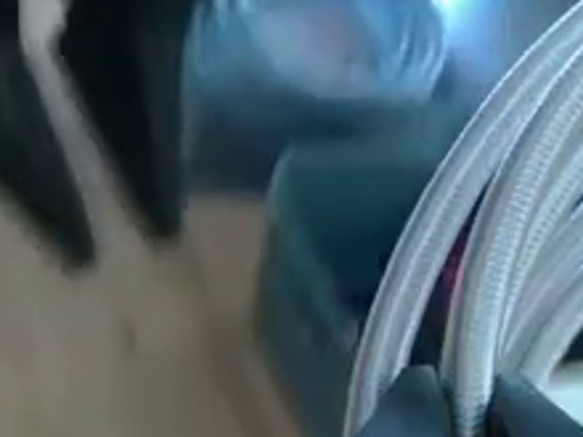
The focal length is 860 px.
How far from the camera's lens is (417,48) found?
50.7cm

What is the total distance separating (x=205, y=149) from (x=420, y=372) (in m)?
0.372

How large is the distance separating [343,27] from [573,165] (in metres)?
0.430

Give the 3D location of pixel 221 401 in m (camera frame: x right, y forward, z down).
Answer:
(-0.030, 0.387, 0.081)

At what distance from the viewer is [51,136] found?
213 mm

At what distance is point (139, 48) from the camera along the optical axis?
0.233 metres

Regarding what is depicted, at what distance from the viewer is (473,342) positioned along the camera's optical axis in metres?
0.097

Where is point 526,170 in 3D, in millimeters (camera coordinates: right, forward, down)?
(28, 101, -6)

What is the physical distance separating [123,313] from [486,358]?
0.326 meters

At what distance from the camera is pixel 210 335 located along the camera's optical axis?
413 mm

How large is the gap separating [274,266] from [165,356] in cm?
6.3

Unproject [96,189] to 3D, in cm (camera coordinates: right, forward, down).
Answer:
(-9.7, 45.8, -1.4)

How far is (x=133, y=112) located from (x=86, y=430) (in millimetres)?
170

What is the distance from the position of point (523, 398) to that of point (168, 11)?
16.5 cm

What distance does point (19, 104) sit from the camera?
211mm

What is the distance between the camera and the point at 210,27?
0.464 meters

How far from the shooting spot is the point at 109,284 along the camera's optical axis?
1.366 feet

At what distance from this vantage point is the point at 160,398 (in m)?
0.380
